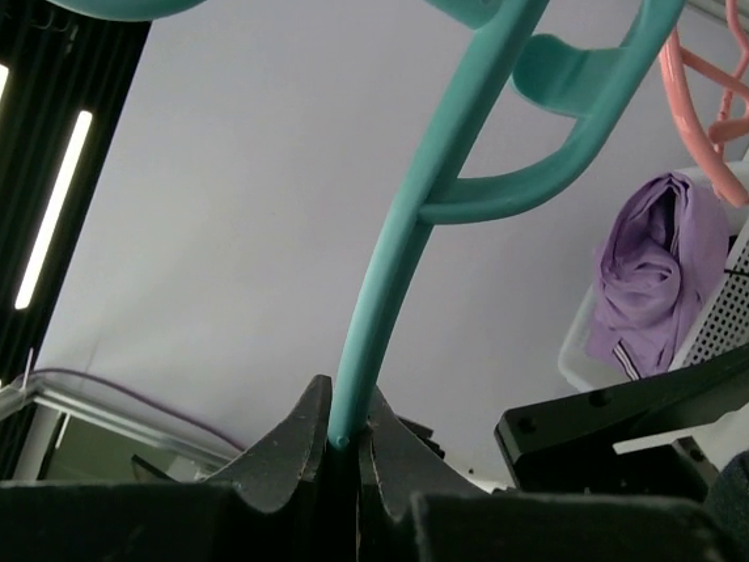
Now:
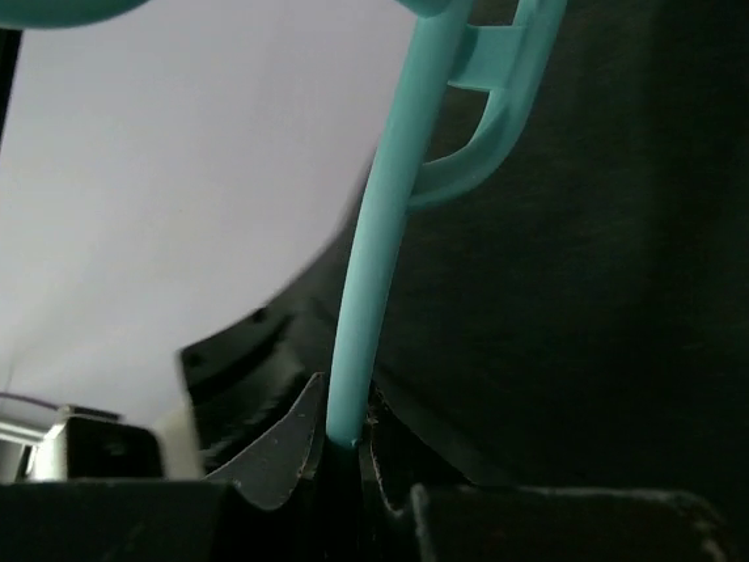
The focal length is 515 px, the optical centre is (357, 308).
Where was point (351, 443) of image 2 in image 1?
on the gripper
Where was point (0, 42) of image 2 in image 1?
[86, 35]
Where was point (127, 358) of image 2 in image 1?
[204, 353]
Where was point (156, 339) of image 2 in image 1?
[234, 338]
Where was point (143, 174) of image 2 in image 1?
[242, 177]
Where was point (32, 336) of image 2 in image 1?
[116, 321]
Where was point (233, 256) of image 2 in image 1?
[319, 264]
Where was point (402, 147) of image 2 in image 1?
moved
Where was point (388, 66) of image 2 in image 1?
hidden
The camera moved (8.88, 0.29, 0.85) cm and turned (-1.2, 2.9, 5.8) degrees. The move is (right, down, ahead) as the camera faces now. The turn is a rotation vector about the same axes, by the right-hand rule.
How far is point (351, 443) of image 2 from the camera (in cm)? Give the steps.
Same point in image 1: it moves with the camera, so can't triangulate
Estimated depth ~ 9.3 cm
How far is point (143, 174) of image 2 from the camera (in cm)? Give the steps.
Same point in image 1: (242, 177)
Lens distortion: small
With the camera's turn undone = (242, 177) rotated by (1.2, -2.9, -5.8) degrees = (200, 178)
Parallax in x = 200 - 143 = 57 px
Pixels from centre = 200 - 357 = -157 px
Depth = (focal length * move right - pixels from centre * move ahead) / parallax = (515 * 8.88 - (-157) * 0.85) / 57 = (4573.2 - (-133.45)) / 57 = 4706.65 / 57 = 82.6 cm
